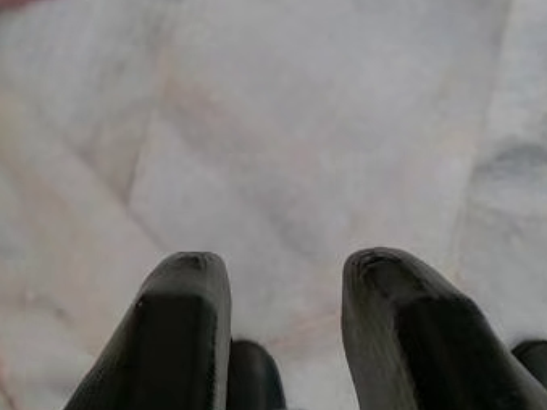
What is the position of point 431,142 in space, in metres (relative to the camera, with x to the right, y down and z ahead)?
(0.157, -0.061, 0.668)

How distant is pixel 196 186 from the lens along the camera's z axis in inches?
25.96

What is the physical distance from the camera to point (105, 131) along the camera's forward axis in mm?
665

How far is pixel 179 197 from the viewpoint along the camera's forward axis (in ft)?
2.16

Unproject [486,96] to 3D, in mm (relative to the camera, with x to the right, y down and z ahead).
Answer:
(213, -108, 675)

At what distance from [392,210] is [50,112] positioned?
36.0 centimetres

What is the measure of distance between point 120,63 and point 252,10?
0.15 metres

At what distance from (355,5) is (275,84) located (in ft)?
0.38

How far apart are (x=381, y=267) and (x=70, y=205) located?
605 mm

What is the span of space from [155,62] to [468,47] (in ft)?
1.04

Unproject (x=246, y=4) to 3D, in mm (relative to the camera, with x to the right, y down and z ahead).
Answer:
(-28, -206, 684)

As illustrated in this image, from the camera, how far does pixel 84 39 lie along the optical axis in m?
0.68

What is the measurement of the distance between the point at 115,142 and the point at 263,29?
0.19 meters

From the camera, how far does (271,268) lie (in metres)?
0.65

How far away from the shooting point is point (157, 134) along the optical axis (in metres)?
0.67

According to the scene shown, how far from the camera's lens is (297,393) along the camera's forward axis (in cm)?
63.4

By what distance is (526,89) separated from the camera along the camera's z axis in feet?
2.22

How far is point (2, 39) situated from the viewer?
2.220ft
